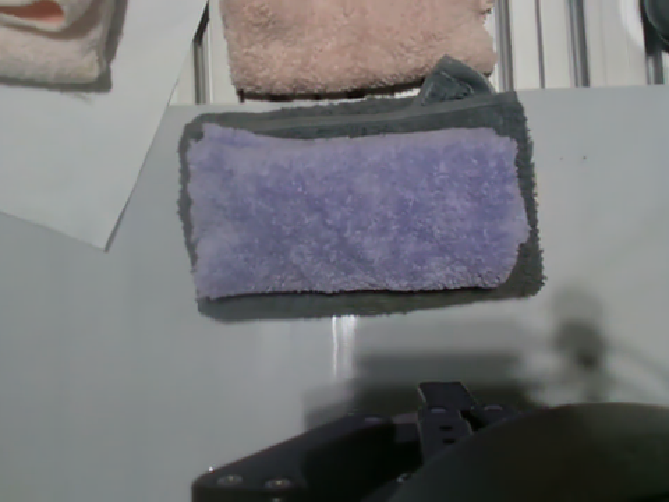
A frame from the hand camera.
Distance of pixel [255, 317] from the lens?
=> 375 mm
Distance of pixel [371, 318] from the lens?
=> 374 mm
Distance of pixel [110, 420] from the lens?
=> 373 mm
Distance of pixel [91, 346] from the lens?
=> 376 mm
